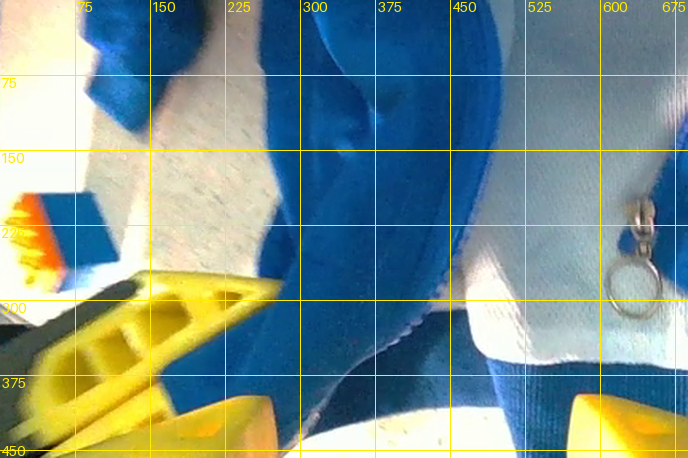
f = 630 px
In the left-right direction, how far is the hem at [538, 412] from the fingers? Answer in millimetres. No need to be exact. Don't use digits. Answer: Forty-two millimetres to the right
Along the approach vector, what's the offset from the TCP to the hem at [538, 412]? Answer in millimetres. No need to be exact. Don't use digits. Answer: Ninety-three millimetres
